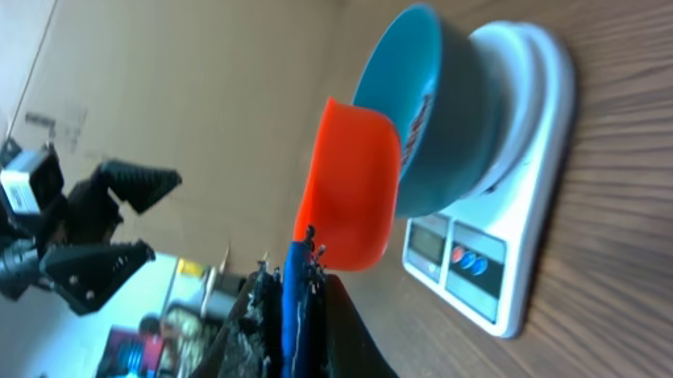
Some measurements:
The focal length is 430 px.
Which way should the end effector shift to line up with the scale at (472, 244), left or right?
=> Right, as far as I can tell.
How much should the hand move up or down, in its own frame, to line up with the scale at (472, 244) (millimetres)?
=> The gripper should go 128 mm down.
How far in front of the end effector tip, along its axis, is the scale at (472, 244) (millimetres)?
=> 180 mm from the fingertips.
